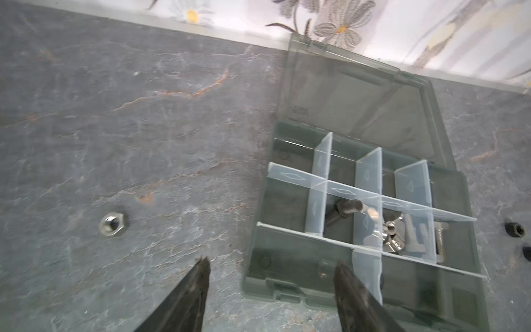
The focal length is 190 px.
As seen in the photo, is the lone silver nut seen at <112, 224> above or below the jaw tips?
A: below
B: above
B: above
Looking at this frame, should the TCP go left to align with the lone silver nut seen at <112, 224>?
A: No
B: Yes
B: Yes
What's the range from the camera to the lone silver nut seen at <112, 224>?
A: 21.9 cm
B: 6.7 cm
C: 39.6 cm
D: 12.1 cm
A: 21.9 cm
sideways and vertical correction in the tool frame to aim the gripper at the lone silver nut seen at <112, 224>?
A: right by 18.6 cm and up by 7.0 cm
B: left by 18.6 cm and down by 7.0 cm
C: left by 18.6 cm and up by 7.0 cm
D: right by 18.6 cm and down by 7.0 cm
B: left by 18.6 cm and down by 7.0 cm
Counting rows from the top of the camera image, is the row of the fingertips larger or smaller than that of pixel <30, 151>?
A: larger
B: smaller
A: larger
